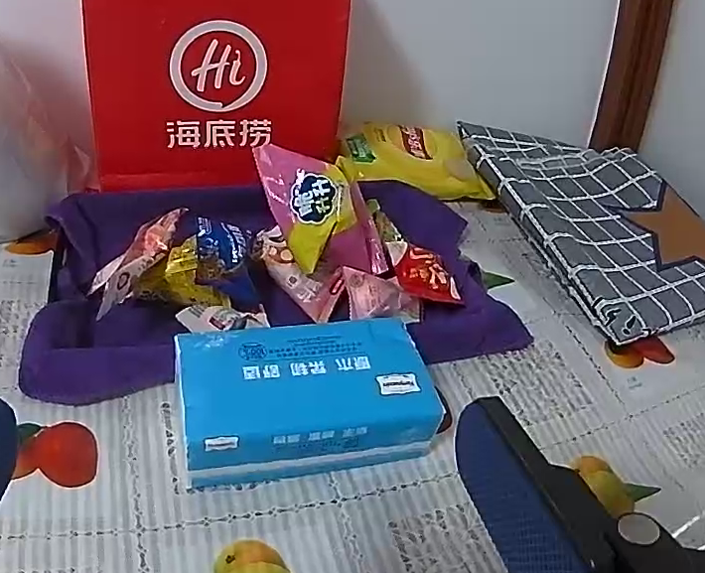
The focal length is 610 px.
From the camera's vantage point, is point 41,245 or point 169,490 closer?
point 169,490

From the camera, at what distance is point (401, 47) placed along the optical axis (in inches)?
26.34

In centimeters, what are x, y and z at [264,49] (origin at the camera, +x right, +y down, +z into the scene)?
(-7.1, -20.3, 49.1)

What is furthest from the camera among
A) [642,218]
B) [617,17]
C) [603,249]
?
[617,17]

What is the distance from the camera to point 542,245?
0.587 metres

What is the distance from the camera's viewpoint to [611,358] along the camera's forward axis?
1.628ft

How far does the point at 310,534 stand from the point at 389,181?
372 millimetres

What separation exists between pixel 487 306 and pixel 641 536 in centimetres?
40.4

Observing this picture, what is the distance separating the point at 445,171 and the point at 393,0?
20.0cm

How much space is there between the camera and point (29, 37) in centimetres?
51.6

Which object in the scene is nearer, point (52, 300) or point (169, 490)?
point (169, 490)

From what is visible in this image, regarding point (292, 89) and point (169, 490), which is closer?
point (169, 490)

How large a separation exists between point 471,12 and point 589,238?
0.298 m

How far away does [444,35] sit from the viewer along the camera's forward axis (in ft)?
2.220

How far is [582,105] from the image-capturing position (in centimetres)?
80.7

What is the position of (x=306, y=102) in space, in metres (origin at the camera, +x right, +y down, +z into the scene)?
(-0.039, -0.165, 0.534)

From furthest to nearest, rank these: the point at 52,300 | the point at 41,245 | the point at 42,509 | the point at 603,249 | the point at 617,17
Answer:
the point at 617,17 > the point at 603,249 > the point at 41,245 > the point at 52,300 > the point at 42,509

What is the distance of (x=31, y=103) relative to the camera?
1.562 feet

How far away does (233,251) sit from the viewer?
0.447 meters

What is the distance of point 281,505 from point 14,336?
0.244 m

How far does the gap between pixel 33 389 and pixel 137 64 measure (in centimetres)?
28.1

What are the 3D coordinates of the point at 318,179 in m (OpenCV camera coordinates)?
(-0.025, -0.081, 0.461)

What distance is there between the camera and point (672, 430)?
0.442 meters
